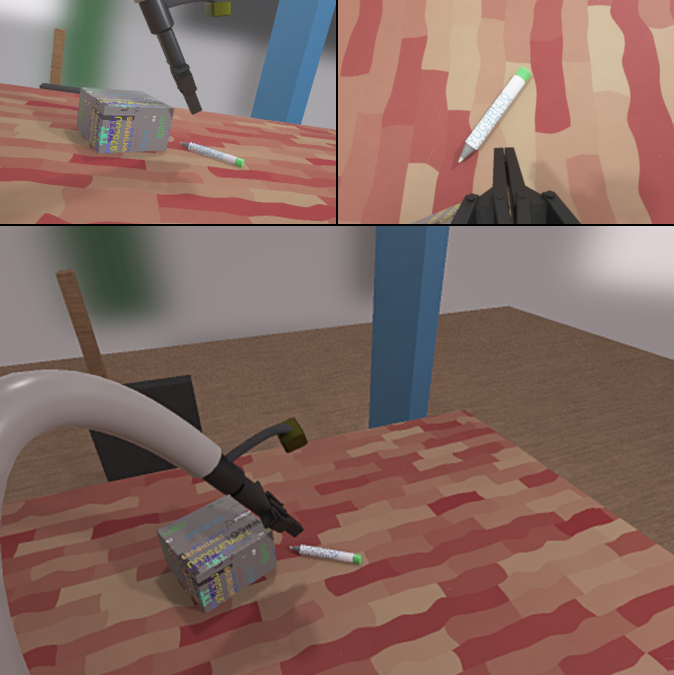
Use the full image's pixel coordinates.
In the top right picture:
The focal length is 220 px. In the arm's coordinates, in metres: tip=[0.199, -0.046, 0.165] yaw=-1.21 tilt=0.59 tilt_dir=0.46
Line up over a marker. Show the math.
Marker: pixel (495, 112)
Going straight down, the gripper lands at: (504, 157)
Gap right in the image: about -0.008 m
Gap up in the image: about 0.052 m
Image right, in the arm's axes = (cos(yaw), sin(yaw)) = (cos(-1.21), sin(-1.21)) = (0.353, -0.936)
Image up, in the arm's axes = (-sin(yaw), cos(yaw)) = (0.936, 0.353)
Move = gap right * image right + gap up * image up = -0.008 * (0.353, -0.936) + 0.052 * (0.936, 0.353) = (0.046, 0.026) m
Goal = tip + move = (0.199, -0.046) + (0.046, 0.026) = (0.245, -0.020) m
Distance to move = sqrt(0.046^2 + 0.026^2) = 0.053 m
Lined up already (within 0.02 m)? 0.053 >= 0.02, so no
